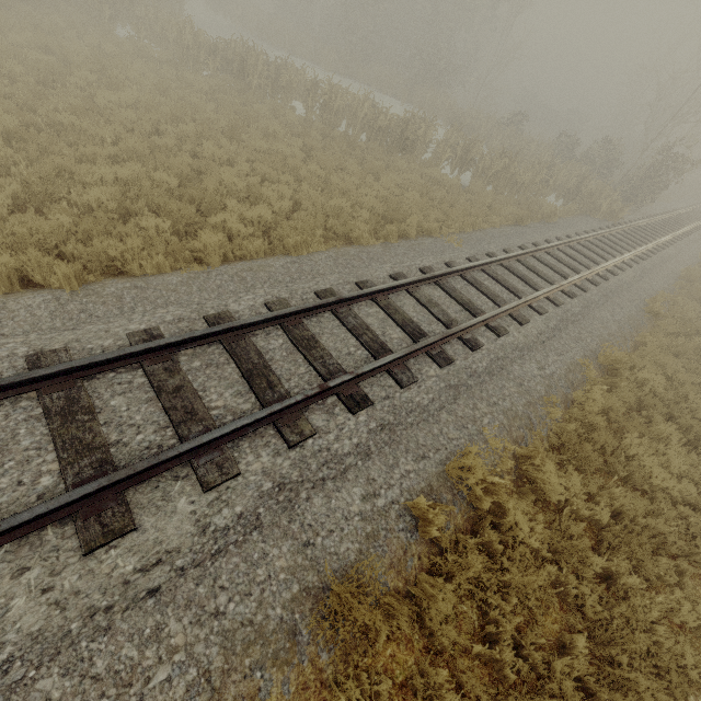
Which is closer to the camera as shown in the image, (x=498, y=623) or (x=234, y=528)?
(x=234, y=528)

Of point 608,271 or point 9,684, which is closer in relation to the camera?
point 9,684

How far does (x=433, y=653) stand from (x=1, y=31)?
2178cm

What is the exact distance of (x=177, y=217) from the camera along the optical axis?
7.55m

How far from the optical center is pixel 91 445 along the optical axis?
3.61 m

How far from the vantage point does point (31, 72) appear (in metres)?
10.7

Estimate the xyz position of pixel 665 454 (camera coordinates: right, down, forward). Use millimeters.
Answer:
(6507, 2139, 7242)

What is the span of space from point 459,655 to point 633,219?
81.4 feet

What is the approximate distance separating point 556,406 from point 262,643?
246 inches

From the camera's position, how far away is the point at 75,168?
7.67 metres

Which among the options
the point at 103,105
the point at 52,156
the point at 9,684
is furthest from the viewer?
the point at 103,105

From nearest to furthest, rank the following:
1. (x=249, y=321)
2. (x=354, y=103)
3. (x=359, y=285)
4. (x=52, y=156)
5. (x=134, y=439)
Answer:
(x=134, y=439)
(x=249, y=321)
(x=359, y=285)
(x=52, y=156)
(x=354, y=103)

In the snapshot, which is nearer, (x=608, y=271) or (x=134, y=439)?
(x=134, y=439)

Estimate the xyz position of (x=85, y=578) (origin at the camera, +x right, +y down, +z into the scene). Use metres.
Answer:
(-2.22, 1.92, 2.94)

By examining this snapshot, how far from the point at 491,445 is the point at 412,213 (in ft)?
29.8

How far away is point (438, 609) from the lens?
3930 millimetres

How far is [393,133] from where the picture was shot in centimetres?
1709

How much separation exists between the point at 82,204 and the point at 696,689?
494 inches

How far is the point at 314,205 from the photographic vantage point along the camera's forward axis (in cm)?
1007

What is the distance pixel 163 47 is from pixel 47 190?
654 inches

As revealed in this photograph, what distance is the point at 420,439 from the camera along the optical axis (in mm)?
5129

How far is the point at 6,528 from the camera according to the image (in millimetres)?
2832

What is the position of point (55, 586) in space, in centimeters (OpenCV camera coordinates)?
(-240, 192, 285)
